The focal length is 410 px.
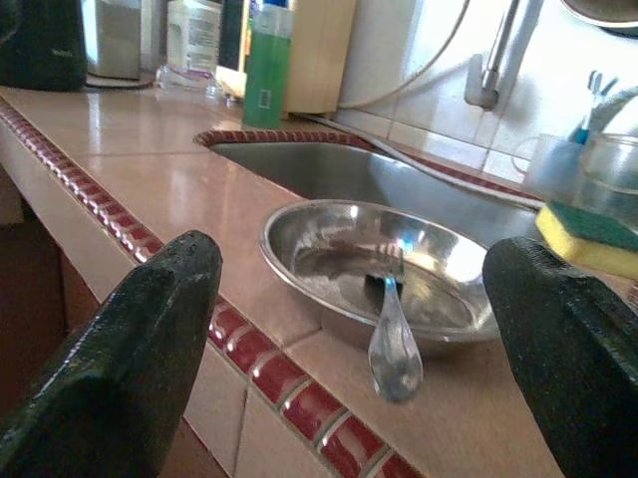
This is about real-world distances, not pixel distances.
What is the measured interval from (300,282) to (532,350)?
4.33 inches

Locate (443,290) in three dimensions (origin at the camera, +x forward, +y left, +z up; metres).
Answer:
(0.258, -0.078, -0.035)

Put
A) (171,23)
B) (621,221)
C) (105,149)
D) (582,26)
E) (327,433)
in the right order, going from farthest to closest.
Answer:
(171,23) > (582,26) > (621,221) > (105,149) > (327,433)

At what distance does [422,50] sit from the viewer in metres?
0.697

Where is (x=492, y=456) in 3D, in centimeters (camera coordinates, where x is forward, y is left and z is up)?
(14.8, -6.4, -8.2)

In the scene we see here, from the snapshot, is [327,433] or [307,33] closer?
[327,433]

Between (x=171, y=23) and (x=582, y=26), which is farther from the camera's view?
(x=171, y=23)

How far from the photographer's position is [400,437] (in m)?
0.149

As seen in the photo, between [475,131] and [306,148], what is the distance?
0.920 feet

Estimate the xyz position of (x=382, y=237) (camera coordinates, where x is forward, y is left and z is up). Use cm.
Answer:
(28.5, -4.3, -0.1)

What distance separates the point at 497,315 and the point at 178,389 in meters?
0.074

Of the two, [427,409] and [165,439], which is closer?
[165,439]

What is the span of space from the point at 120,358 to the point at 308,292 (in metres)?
0.119

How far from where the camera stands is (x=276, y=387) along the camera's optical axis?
16.5 cm

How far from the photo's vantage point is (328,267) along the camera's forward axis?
253 mm

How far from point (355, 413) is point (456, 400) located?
4.7 cm

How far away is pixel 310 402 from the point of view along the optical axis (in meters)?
0.158

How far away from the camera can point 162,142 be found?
17.97 inches

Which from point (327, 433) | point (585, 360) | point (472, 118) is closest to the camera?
point (585, 360)

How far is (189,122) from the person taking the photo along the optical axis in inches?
22.62

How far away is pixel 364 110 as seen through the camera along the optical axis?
2.614ft

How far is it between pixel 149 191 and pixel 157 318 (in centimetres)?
28.2

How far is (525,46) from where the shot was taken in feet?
1.934
